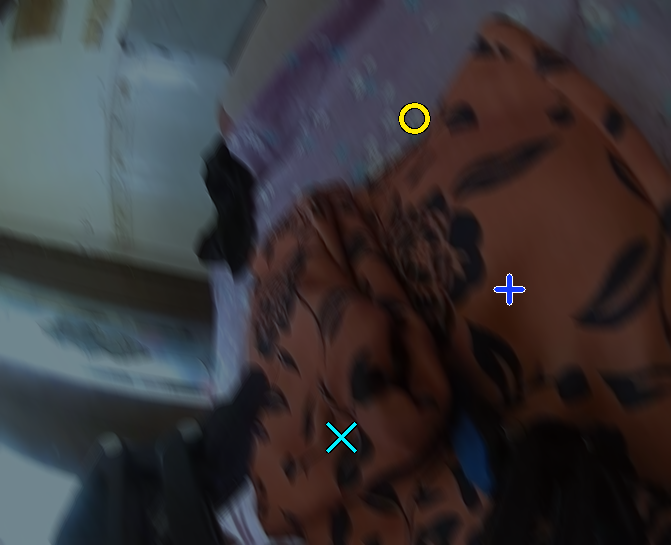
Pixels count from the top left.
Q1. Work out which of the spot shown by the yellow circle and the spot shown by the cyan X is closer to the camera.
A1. The spot shown by the cyan X

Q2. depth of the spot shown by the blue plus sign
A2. About 0.083 m

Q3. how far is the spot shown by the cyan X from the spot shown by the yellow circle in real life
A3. About 0.225 m

